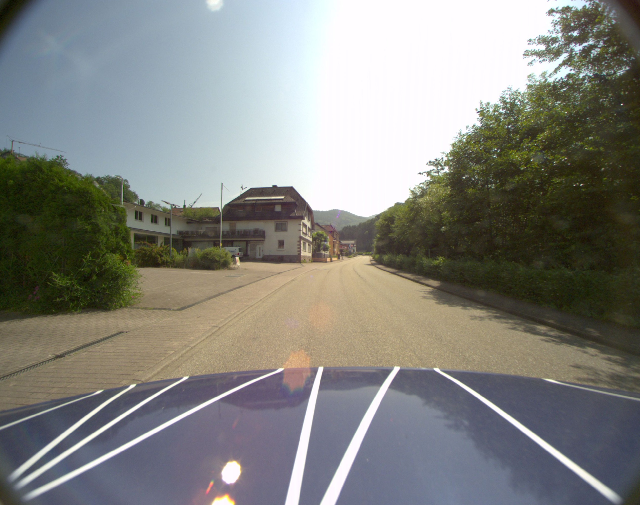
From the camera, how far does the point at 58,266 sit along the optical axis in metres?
5.52

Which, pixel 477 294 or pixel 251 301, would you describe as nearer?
pixel 251 301

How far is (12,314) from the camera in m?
5.24

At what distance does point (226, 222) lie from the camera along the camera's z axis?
113 feet

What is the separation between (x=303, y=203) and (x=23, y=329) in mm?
31886

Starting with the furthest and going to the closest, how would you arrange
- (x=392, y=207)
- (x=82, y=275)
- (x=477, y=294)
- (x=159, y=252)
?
1. (x=392, y=207)
2. (x=159, y=252)
3. (x=477, y=294)
4. (x=82, y=275)

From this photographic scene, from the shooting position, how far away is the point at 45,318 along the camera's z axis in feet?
17.0

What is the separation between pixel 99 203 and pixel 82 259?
1581 millimetres

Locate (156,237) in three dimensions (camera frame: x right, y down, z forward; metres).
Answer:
(-21.84, -2.38, 29.86)

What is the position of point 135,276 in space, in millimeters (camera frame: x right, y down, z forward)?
(-5076, 593, 6149)

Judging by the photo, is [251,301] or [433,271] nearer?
[251,301]

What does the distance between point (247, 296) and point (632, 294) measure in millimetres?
9934

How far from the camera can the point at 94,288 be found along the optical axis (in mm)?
5759

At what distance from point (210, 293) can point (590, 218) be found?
13.5 meters

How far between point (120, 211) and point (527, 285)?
1226 centimetres

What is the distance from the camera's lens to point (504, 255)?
10.3m

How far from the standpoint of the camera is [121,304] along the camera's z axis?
19.3ft

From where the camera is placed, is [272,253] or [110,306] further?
[272,253]

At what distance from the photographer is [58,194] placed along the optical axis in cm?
571

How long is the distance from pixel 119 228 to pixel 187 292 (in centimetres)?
318

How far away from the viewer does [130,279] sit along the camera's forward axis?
5957 millimetres

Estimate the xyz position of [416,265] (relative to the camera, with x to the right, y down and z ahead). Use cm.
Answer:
(705, 81, 1664)

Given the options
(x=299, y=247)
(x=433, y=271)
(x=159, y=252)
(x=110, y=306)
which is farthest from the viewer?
(x=299, y=247)
